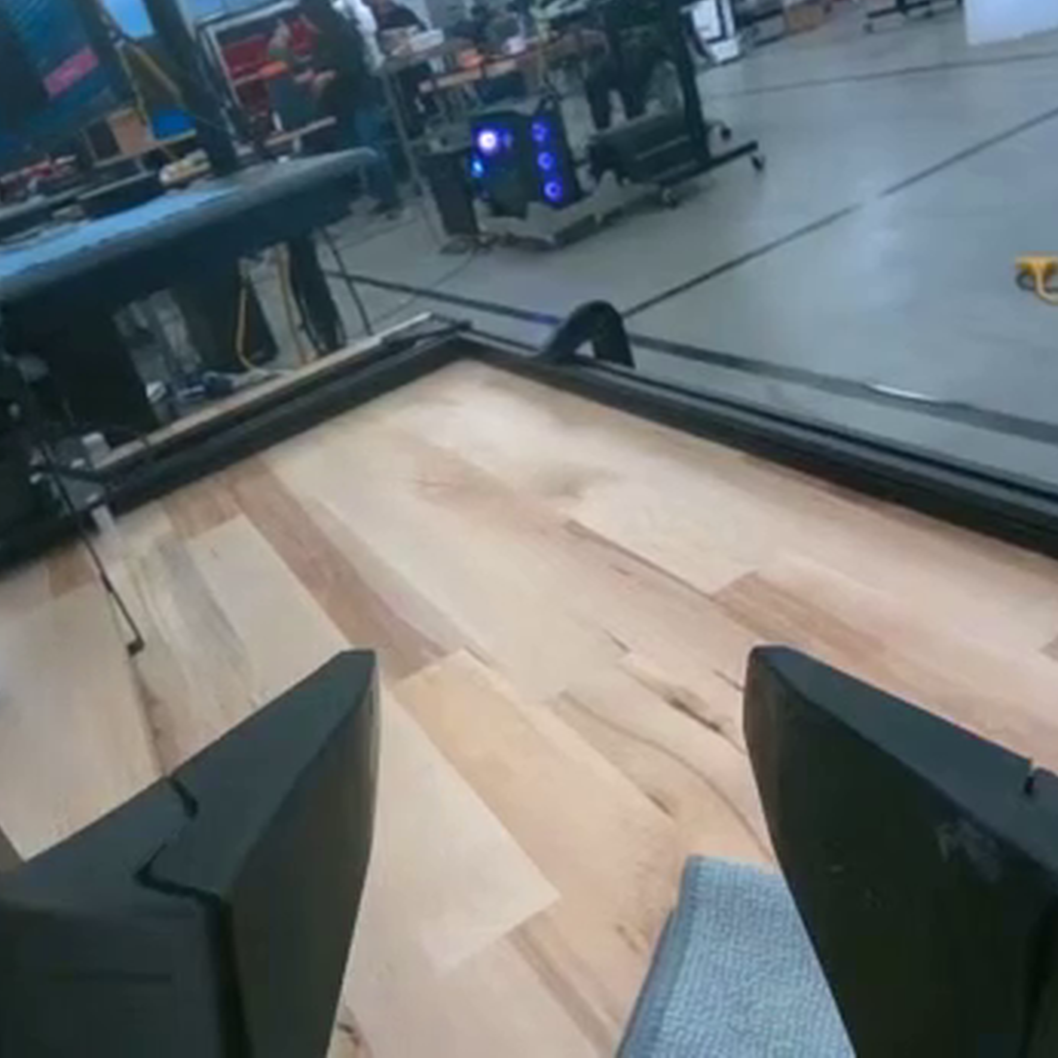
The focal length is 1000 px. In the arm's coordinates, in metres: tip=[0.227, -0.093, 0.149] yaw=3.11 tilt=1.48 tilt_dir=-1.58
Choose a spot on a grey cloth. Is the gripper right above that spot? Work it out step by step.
Grey cloth: at (747, 983)
Where the gripper would land: below the image
Gap right in the image ≈ 0.020 m
Gap up in the image ≈ 0.080 m
Image right, in the arm's axes = (cos(yaw), sin(yaw)) = (cos(3.11), sin(3.11)) = (-1.000, 0.032)
Image up, in the arm's axes = (-sin(yaw), cos(yaw)) = (-0.032, -1.000)
Move = gap right · image right + gap up · image up = 0.020 · (-1.000, 0.032) + 0.080 · (-0.032, -1.000) = (-0.023, -0.079) m
New position = tip + move = (0.227, -0.093) + (-0.023, -0.079) = (0.204, -0.172) m
Length of the move = √((-0.023)² + (-0.079)²) = 0.082 m
Lined up (within 0.02 m)? 0.082 ≥ 0.02, so no
